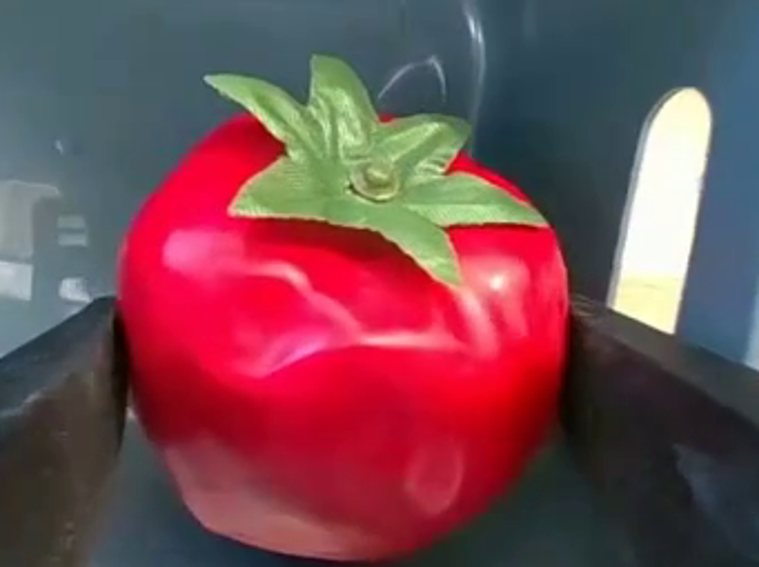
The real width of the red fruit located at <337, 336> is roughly 6.3 cm.
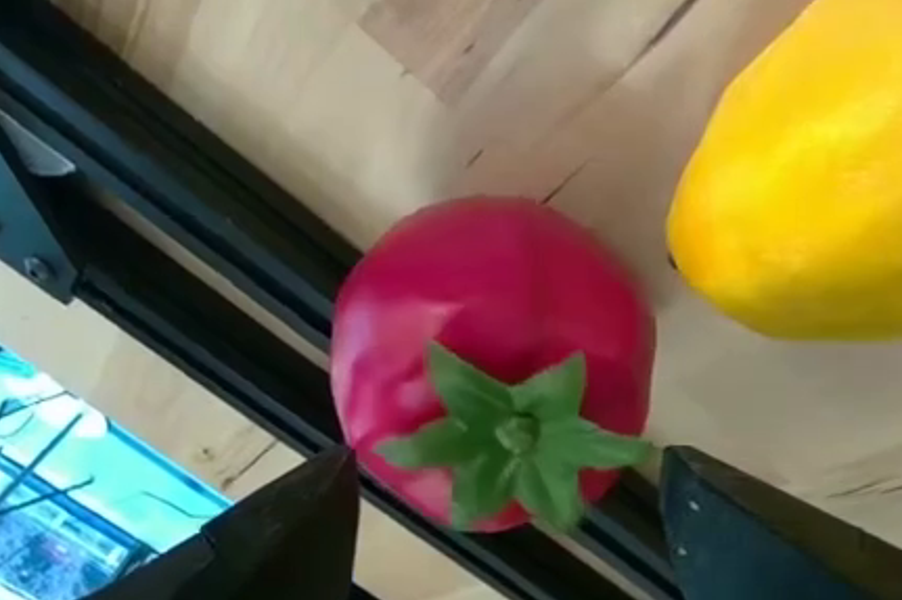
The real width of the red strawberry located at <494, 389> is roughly 5.9 cm.
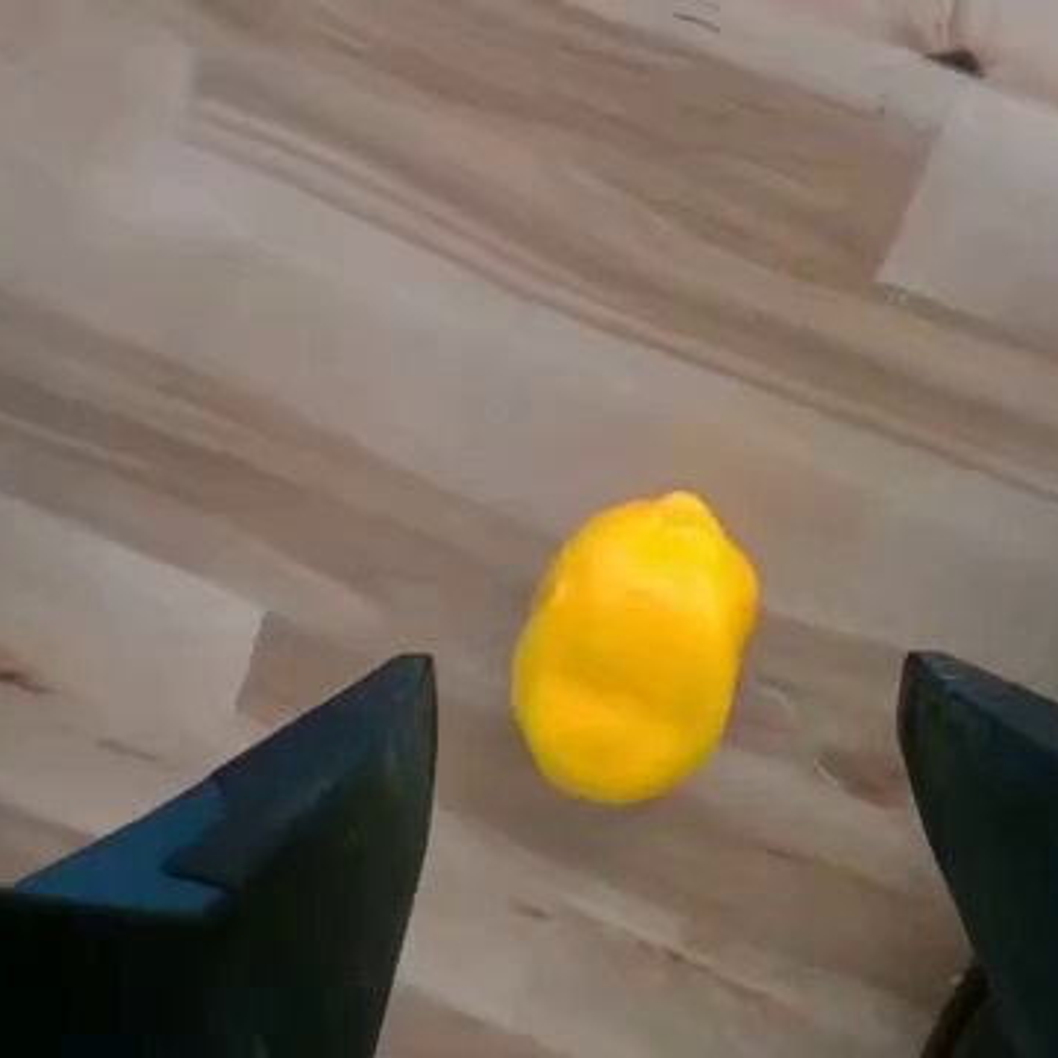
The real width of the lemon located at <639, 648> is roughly 4.4 cm.
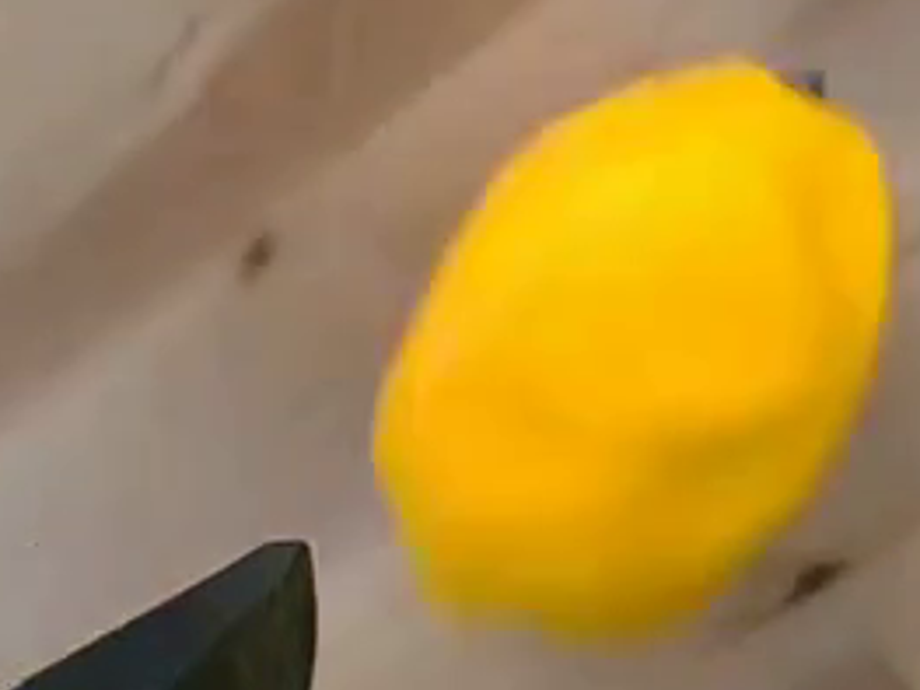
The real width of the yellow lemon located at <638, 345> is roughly 4.8 cm.
